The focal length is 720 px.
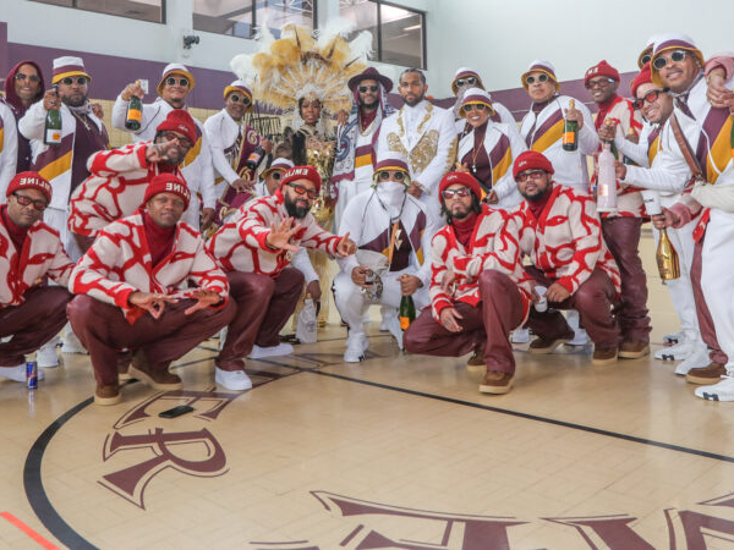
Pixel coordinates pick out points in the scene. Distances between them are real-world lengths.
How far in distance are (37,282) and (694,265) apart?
10.8 feet

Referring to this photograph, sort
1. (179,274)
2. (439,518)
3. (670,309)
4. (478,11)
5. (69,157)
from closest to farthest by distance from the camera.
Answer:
1. (439,518)
2. (179,274)
3. (69,157)
4. (670,309)
5. (478,11)

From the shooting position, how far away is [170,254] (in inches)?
136

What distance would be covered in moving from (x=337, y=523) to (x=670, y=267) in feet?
8.16

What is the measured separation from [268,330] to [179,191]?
120cm

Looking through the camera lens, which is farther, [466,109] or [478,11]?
[478,11]

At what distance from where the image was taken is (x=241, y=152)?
208 inches

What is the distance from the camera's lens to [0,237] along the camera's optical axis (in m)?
3.42

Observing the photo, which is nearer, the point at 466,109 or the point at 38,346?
the point at 38,346

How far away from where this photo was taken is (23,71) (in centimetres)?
439

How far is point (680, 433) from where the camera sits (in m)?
2.82

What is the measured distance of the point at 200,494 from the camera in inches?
88.3

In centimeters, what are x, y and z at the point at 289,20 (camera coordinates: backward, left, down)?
(-1389, 151, -494)

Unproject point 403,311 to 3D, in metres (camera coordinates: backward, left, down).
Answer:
(-4.39, -0.22, 0.22)

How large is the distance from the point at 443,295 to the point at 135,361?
5.32ft

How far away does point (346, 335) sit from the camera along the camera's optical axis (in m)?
5.16

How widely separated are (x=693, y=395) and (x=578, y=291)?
2.71 ft

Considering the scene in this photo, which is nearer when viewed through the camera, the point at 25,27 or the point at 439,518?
the point at 439,518

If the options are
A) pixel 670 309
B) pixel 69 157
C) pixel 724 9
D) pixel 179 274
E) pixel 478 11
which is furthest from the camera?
pixel 478 11

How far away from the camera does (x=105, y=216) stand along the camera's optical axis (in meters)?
3.92

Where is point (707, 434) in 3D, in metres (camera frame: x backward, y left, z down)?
(-2.81, -1.31, 0.62)

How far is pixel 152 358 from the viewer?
11.6ft

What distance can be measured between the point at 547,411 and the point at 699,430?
1.98 feet
